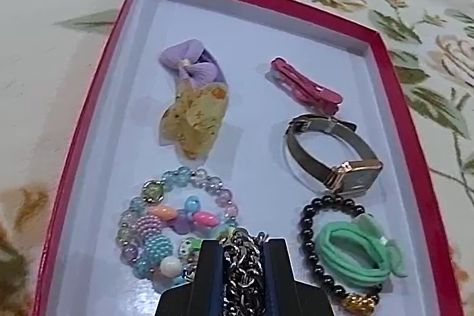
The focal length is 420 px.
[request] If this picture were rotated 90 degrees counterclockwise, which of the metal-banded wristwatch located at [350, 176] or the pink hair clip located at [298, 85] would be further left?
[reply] the pink hair clip
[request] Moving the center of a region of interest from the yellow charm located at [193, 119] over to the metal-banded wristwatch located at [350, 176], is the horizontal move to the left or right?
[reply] right
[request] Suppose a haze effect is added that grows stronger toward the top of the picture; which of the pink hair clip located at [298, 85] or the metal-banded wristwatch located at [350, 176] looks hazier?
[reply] the pink hair clip
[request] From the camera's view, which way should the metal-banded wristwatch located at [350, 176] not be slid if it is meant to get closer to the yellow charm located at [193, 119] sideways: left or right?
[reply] right
